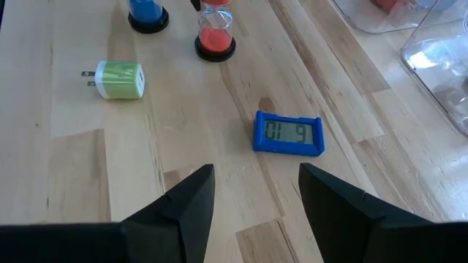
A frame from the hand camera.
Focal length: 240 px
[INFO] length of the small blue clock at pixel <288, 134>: 64 mm
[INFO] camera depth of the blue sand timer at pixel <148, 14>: 262 mm
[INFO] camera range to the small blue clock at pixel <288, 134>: 216 mm
